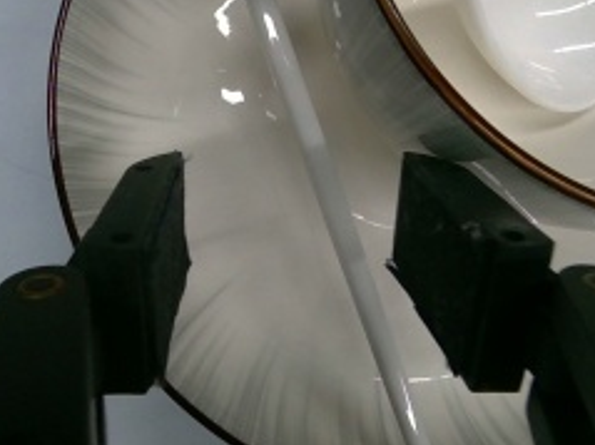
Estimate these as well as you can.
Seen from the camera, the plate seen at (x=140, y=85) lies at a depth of 13.3 centimetres.
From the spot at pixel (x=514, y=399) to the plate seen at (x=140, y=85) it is 12.4 centimetres.
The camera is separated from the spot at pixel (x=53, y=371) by 5.7 centimetres.
